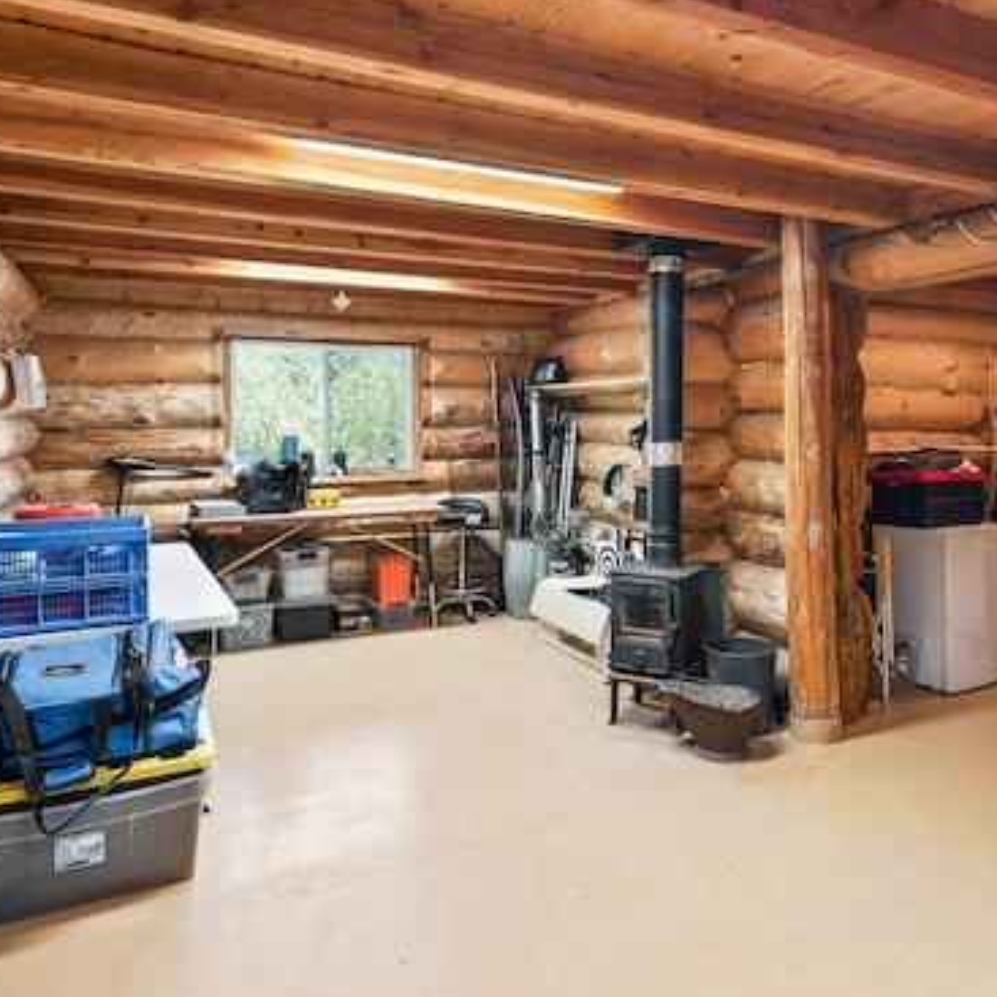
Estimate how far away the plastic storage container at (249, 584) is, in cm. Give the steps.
Endpoints: (220, 578), (273, 578)
Real size ≈ 38.0 cm
Apparent size = 273 - 220 = 53 px
Focal length ≈ 860 px
Distance = focal length × real size / apparent size = 860 × 38.0 / 53 = 616.6 cm
